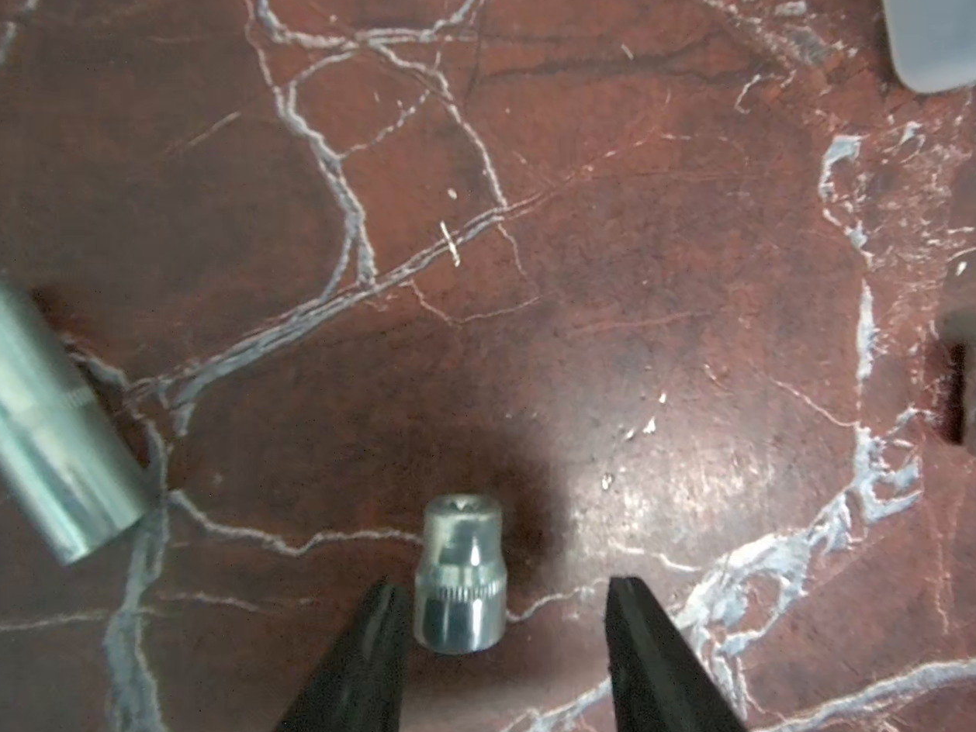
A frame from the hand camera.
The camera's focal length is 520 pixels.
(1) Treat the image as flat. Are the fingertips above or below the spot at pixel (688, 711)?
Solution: above
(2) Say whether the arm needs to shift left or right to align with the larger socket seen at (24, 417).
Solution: left
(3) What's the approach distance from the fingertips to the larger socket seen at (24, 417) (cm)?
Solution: approximately 0.9 cm
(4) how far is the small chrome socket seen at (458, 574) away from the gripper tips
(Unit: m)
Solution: approximately 0.010 m
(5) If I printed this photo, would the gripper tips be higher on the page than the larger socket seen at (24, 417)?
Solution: no
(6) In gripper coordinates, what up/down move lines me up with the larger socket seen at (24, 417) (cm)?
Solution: 3.1 cm up
